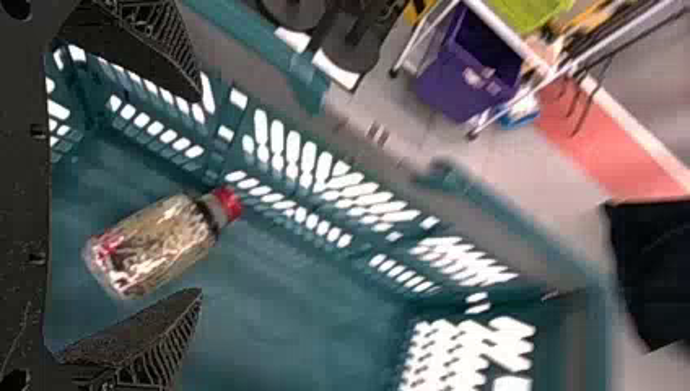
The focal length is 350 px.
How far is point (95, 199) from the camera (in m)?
0.348
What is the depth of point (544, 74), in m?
1.533
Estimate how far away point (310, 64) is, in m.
0.211
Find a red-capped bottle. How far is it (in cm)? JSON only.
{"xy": [145, 251], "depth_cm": 29.3}
